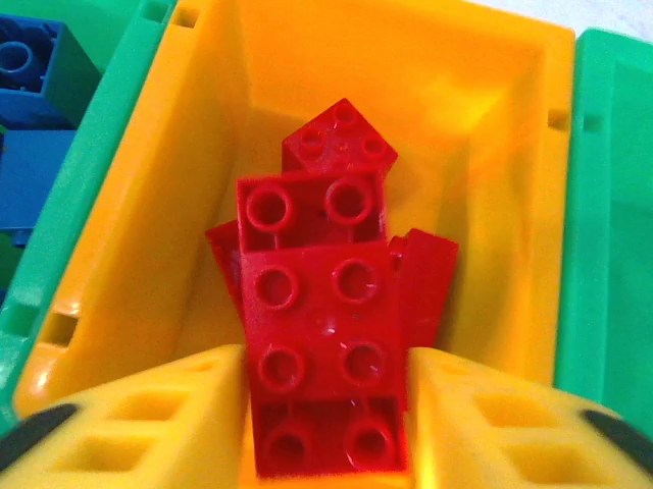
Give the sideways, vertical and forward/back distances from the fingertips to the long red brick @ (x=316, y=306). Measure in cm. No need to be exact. left 0; up 2; back 0
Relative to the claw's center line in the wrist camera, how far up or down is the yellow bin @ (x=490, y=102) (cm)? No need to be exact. up 4
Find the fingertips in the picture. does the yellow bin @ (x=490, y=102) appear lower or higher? higher
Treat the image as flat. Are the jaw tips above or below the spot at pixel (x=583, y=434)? above
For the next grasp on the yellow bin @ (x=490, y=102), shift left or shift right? right
